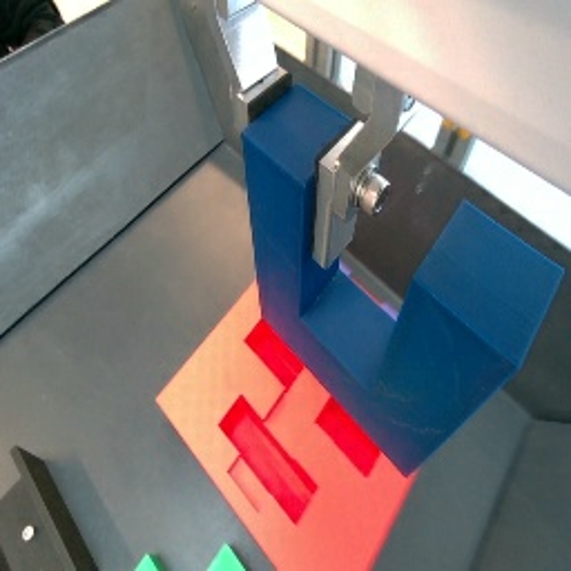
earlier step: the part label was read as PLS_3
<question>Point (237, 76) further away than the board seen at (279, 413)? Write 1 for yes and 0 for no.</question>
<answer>0</answer>
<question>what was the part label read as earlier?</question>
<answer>the part label was read as PLS_3.</answer>
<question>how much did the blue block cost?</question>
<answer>can't tell from the photo</answer>
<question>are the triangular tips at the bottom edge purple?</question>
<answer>no, they're green</answer>
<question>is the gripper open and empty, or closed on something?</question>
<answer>closed on a block</answer>
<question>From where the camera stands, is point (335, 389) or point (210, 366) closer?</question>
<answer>Point (335, 389).</answer>
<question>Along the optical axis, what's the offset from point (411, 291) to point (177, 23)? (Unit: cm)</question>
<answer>44.4 cm.</answer>
